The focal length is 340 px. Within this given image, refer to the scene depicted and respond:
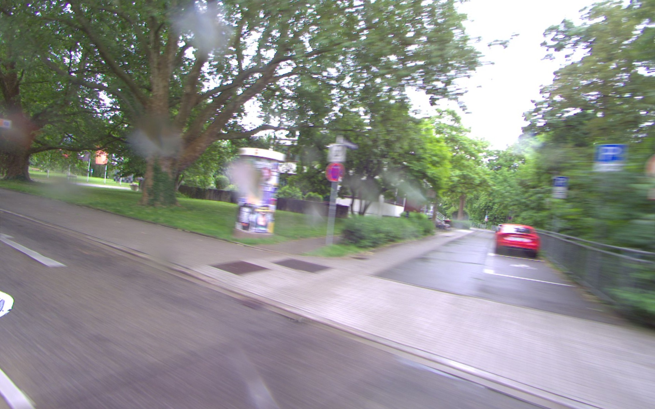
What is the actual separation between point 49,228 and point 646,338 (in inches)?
536

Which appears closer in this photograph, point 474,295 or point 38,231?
point 474,295

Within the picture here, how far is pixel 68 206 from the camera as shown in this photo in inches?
590

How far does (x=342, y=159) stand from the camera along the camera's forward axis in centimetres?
1282

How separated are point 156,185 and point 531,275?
15.4 m

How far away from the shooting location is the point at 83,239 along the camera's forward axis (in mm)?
8502

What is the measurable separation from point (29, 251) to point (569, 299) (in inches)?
438

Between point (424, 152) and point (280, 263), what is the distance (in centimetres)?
1674

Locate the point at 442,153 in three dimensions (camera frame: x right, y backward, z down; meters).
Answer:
(7.54, -22.37, -3.84)

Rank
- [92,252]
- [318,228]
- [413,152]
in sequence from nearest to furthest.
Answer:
1. [92,252]
2. [318,228]
3. [413,152]

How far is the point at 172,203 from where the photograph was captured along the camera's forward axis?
16.2m

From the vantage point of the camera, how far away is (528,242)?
586 inches

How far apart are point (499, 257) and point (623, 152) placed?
7198 millimetres

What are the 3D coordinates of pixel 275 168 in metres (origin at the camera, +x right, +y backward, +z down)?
(-1.75, -11.01, -1.42)

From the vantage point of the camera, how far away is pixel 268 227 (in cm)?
1103

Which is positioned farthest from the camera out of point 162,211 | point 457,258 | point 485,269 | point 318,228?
point 318,228

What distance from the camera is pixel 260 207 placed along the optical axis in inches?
425

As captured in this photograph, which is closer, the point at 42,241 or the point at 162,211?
the point at 42,241

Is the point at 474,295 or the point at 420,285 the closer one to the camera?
the point at 474,295

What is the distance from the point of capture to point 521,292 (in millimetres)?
7604

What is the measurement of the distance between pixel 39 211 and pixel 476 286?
15057 mm

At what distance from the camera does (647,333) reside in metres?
5.37

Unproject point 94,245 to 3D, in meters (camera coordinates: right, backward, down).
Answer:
(-5.60, -8.02, 0.73)
